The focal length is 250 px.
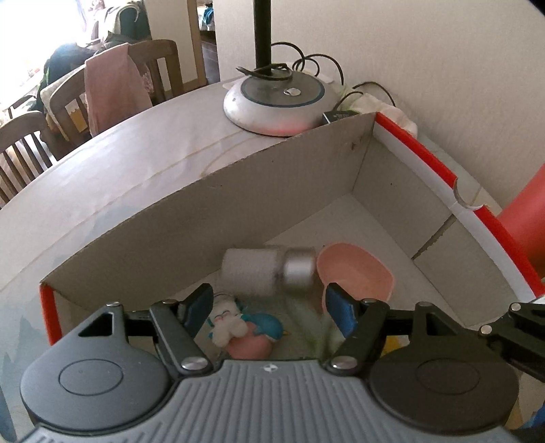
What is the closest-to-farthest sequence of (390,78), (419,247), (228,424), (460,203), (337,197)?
(228,424) < (460,203) < (419,247) < (337,197) < (390,78)

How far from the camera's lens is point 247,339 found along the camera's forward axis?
0.161m

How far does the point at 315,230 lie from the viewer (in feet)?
0.795

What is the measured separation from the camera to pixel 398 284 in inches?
8.37

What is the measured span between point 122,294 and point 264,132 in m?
0.254

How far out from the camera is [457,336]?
6.0 centimetres

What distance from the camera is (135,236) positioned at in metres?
0.134

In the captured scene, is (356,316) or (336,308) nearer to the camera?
(356,316)

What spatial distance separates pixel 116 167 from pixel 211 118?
0.504 ft

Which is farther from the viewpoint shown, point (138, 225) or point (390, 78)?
point (390, 78)

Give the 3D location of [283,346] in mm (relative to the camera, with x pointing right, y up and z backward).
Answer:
(10, -94, -186)

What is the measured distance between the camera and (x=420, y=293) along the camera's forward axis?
206mm

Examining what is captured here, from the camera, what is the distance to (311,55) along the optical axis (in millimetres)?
399

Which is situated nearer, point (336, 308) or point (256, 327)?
point (336, 308)

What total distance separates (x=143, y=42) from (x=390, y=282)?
86.0 centimetres

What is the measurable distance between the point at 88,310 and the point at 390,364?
0.614 feet

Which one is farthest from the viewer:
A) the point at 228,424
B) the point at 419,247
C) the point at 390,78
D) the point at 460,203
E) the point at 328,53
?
the point at 328,53

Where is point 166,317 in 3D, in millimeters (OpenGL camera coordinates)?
(-38, -33, -84)

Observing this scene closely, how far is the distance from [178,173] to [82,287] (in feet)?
0.621

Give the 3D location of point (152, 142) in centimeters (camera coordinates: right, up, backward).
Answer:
(-16.5, 11.9, -31.9)

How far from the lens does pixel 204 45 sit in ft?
7.757

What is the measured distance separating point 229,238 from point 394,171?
0.147m

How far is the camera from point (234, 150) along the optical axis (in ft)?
1.007
